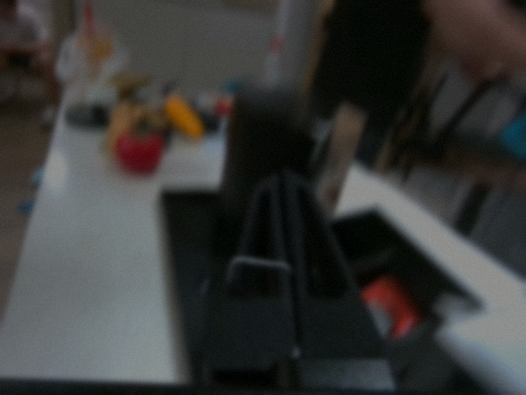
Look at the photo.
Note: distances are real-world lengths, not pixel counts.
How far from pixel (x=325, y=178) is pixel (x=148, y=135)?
297 millimeters
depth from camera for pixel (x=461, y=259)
492 millimeters
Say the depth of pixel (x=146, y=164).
570 millimeters
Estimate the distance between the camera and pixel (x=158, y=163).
589 millimeters
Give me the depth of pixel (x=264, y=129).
362 millimeters
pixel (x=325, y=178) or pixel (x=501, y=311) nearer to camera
Pixel (x=501, y=311)
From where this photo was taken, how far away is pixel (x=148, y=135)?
576 millimeters
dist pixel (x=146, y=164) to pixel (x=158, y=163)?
24 millimeters
